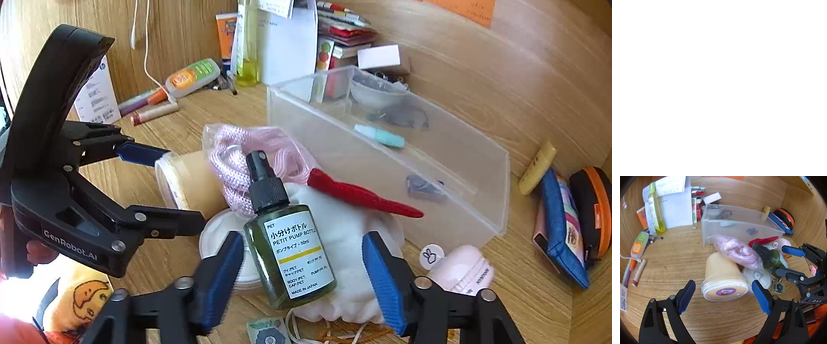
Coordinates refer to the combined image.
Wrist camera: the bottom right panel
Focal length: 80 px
- greater camera distance (the yellow lidded tub at (723, 278), the wooden bench at (671, 260)): the wooden bench
- greater camera distance (the spot at pixel (688, 314), the spot at pixel (767, 218)): the spot at pixel (767, 218)
- greater camera distance (the spot at pixel (772, 282), the spot at pixel (708, 311)): the spot at pixel (772, 282)
- greater camera distance (the spot at pixel (688, 218), the spot at pixel (711, 276)): the spot at pixel (688, 218)
